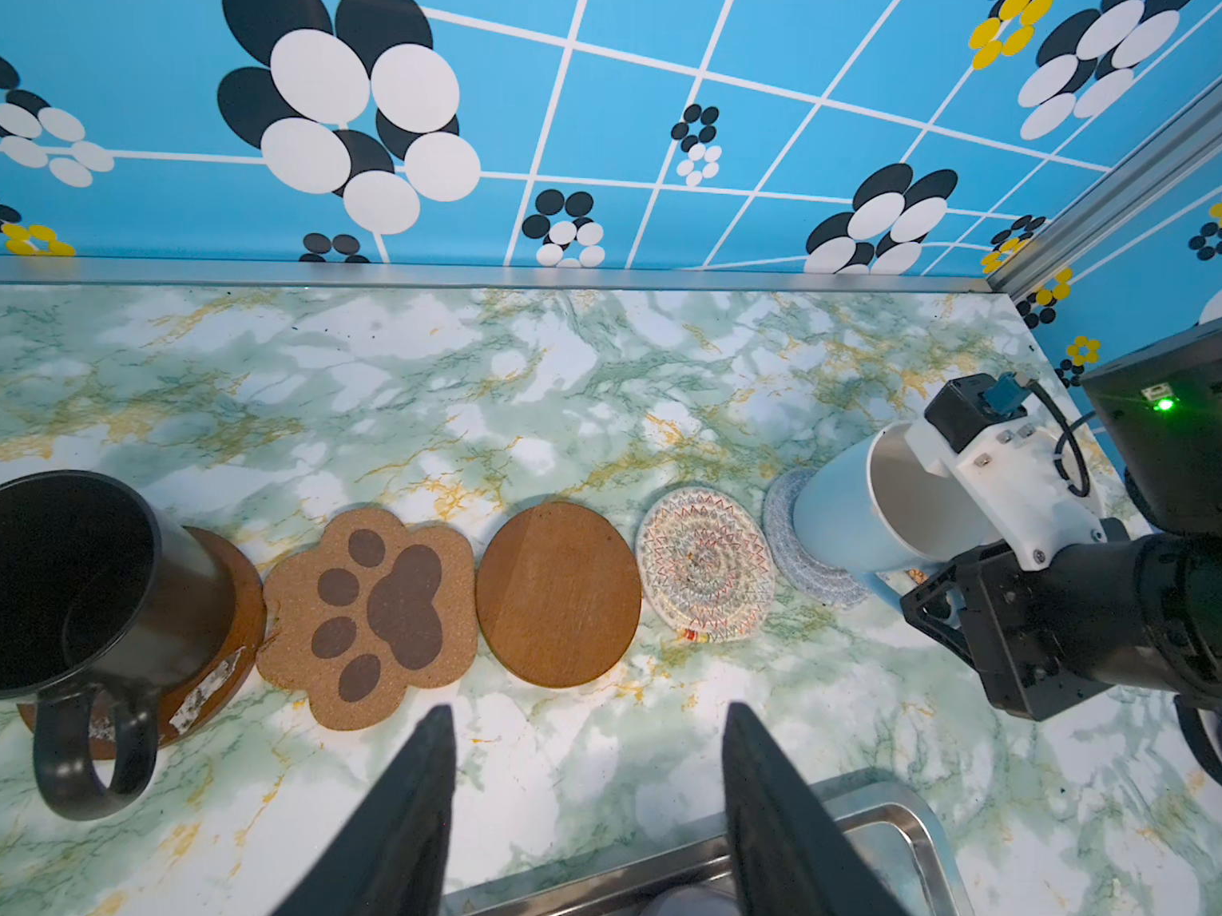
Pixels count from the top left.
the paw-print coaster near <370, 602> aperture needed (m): 0.119
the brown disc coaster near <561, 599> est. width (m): 0.108
